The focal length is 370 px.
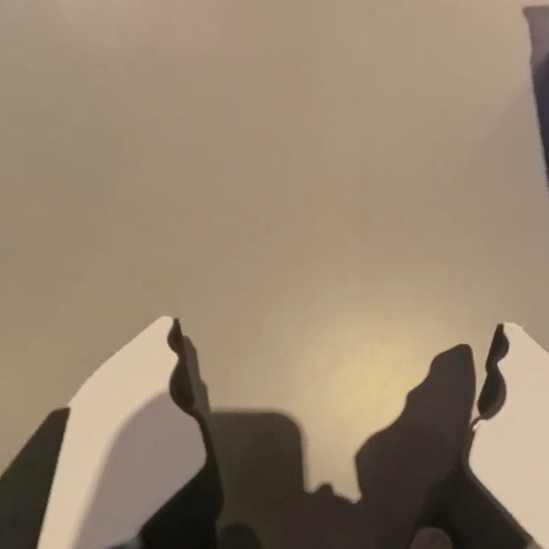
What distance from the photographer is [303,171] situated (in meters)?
0.187

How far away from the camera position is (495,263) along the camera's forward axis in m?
0.159

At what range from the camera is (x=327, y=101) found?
7.92 inches

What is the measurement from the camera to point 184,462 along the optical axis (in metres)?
0.070

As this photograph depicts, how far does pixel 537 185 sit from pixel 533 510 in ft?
0.556

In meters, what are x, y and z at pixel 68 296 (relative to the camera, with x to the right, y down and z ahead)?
(-0.085, 0.012, 0.175)

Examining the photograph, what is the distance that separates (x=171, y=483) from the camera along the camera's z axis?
66 millimetres

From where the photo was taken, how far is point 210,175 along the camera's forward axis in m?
0.192

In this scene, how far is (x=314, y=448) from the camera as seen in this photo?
13.8 centimetres

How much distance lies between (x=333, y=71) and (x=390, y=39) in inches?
1.45

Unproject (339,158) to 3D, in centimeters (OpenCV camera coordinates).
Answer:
(3.4, -5.4, 18.8)

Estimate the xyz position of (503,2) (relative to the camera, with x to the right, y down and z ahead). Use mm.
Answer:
(129, -147, 214)

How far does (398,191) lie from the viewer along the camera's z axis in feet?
0.585

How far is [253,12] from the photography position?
0.741ft
